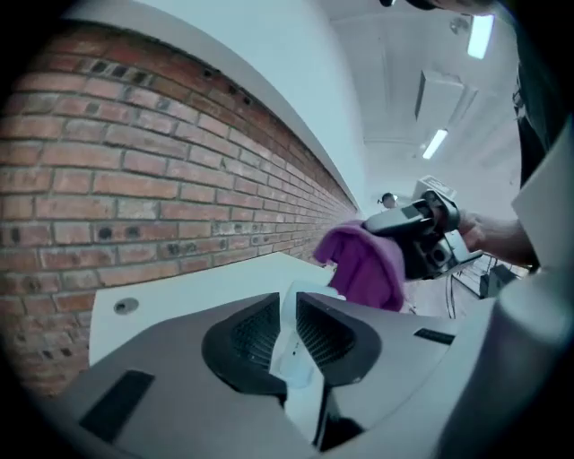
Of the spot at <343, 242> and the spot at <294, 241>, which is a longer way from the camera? The spot at <294, 241>.
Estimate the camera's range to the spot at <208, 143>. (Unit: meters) 0.365 m.
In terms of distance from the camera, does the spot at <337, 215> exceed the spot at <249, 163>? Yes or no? Yes.
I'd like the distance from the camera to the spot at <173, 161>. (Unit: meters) 0.296 m.
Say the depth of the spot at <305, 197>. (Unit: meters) 0.980 m.
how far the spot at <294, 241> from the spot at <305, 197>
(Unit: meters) 0.333 m.
